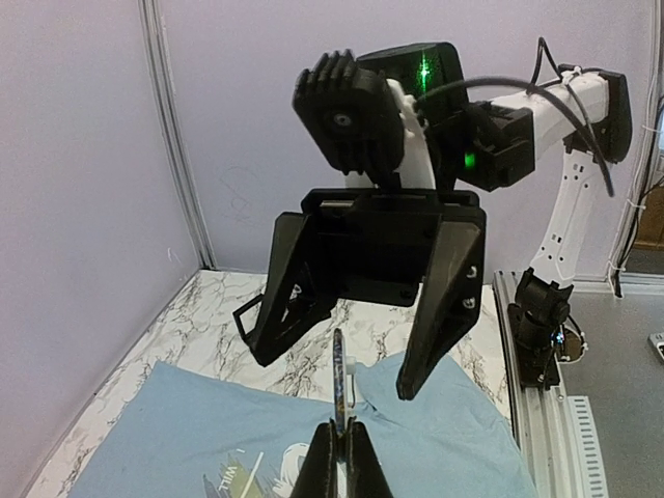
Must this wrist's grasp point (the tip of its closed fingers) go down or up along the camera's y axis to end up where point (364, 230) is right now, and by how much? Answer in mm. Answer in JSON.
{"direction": "up", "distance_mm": 67}

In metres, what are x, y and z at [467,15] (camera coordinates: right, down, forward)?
(0.223, -0.416, 0.478)

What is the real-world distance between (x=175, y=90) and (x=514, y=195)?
2.527 feet

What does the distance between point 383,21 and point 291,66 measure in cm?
19.8

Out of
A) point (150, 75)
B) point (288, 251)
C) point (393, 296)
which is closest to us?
point (288, 251)

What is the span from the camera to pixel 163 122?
27.66 inches

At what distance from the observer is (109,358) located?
585 mm

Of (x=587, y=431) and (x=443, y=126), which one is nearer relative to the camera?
(x=443, y=126)

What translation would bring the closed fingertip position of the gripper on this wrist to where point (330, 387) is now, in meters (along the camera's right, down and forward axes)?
(-0.014, 0.151, 0.427)

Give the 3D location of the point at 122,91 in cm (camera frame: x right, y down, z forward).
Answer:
(-44.4, -33.8, 57.3)

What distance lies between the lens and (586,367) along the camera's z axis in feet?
1.543

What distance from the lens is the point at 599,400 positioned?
16.22 inches

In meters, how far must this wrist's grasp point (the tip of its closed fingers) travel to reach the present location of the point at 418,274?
0.117

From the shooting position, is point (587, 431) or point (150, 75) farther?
point (150, 75)

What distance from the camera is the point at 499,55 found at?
50.1 centimetres

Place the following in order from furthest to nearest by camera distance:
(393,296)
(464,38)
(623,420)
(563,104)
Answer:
(464,38) > (623,420) > (563,104) > (393,296)

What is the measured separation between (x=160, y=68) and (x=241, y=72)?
207mm

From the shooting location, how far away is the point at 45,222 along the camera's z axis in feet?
1.459

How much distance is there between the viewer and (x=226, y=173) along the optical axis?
2.521 feet

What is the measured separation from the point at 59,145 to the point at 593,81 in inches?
30.98

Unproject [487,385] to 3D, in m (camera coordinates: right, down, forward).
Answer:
(0.229, 0.199, 0.483)

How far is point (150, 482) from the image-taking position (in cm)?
37.8

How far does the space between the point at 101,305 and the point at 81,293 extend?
0.056m

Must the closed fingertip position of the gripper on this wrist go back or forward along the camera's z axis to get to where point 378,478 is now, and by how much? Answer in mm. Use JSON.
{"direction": "back", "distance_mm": 29}

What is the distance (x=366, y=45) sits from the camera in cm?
55.5

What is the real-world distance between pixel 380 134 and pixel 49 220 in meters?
0.598

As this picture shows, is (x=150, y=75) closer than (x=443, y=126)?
No
